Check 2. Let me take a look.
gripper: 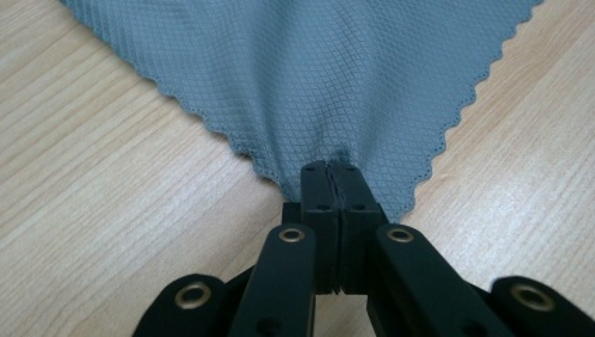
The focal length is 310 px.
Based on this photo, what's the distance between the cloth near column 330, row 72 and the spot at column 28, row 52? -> I get 139 millimeters.
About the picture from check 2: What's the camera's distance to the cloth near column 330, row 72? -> The camera is 133 millimeters from the cloth near column 330, row 72.
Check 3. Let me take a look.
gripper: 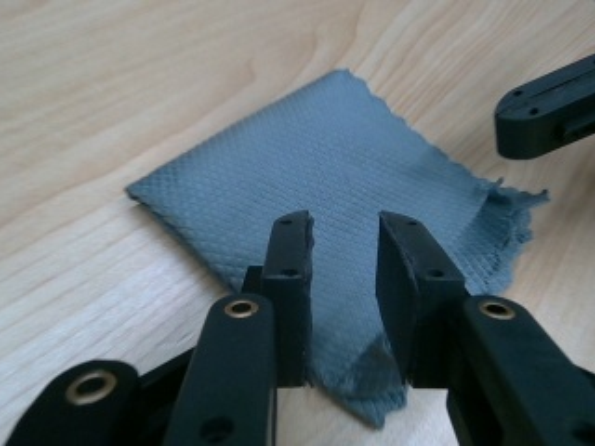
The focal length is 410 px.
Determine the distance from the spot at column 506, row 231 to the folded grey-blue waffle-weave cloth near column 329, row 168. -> Roughly 79 millimeters in a straight line.
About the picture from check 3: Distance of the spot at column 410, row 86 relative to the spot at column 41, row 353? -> My estimate is 207 millimeters.
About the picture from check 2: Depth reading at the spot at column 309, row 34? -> That's 139 millimeters.
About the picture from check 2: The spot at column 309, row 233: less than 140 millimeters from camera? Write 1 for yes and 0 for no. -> 1
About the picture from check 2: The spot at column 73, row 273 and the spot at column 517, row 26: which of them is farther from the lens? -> The spot at column 517, row 26.
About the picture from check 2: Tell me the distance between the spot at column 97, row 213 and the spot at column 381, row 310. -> That's roughly 106 millimeters.
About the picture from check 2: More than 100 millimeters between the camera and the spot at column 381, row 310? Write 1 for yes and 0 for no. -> 0
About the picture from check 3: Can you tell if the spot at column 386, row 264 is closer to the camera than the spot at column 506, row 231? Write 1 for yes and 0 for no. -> 1
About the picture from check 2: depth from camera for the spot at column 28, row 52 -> Looks like 140 millimeters.
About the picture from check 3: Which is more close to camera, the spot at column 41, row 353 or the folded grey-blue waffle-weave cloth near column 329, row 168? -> It's the spot at column 41, row 353.
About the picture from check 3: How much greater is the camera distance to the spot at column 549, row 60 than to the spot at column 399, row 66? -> Roughly 40 millimeters.
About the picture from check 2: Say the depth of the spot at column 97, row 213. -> Around 114 millimeters.
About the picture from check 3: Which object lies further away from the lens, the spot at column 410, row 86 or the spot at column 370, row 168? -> Looks like the spot at column 410, row 86.
